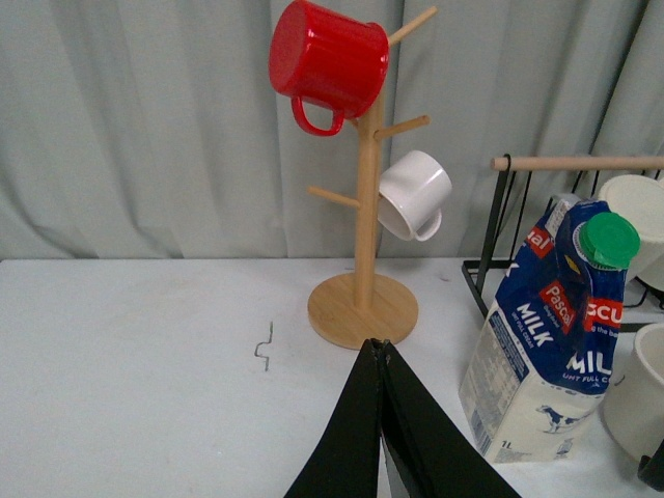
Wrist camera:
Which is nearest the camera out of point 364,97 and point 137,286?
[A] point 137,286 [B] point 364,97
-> [B] point 364,97
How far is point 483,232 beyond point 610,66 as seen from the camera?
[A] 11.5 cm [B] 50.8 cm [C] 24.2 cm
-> [A] 11.5 cm
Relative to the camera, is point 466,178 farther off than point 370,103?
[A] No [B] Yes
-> [B] Yes
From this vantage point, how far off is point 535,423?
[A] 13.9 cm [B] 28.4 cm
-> [B] 28.4 cm
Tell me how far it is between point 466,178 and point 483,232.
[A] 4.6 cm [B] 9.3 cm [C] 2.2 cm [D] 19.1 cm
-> [B] 9.3 cm
